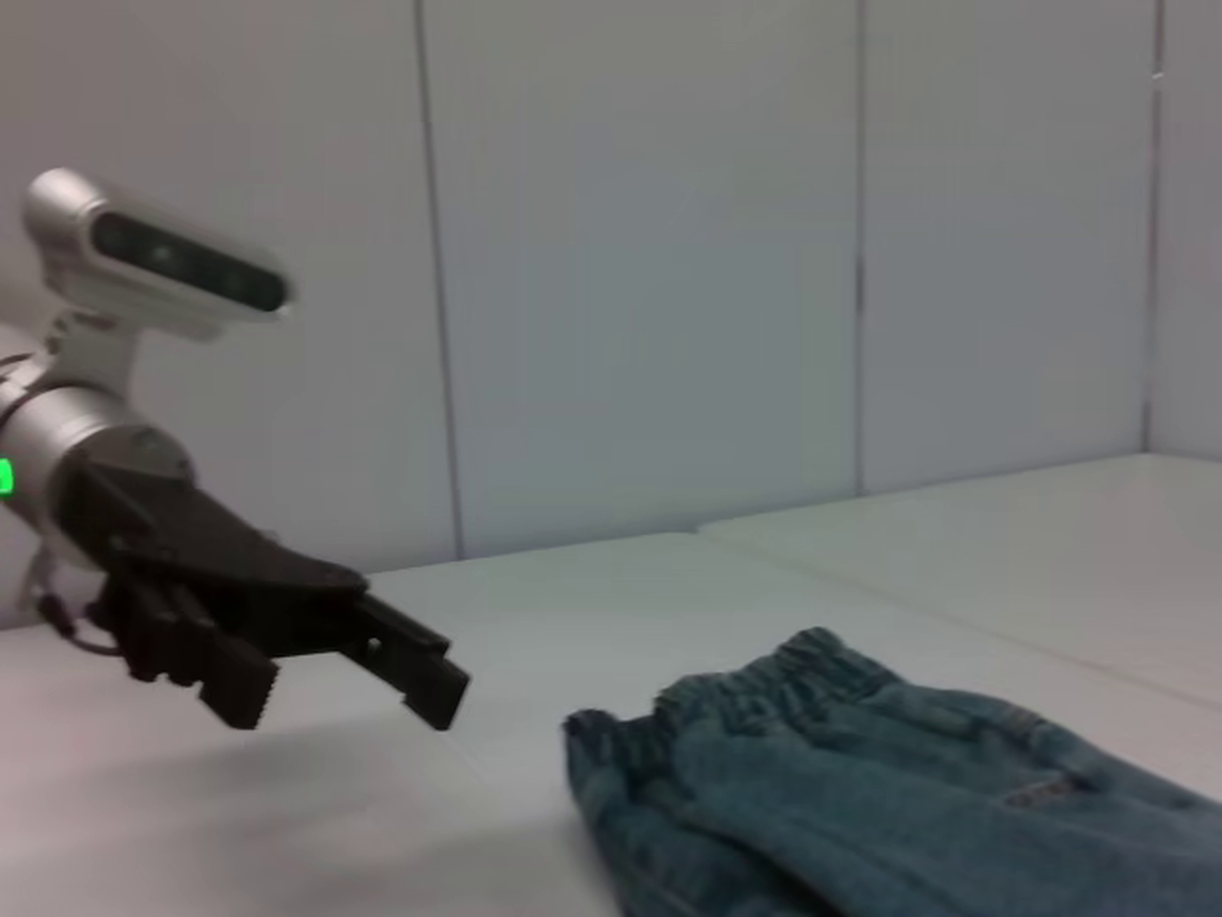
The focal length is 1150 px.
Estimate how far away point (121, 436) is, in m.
0.440
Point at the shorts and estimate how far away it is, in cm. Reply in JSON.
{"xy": [900, 803], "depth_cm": 43.4}
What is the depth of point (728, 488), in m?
0.973
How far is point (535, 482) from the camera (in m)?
0.882
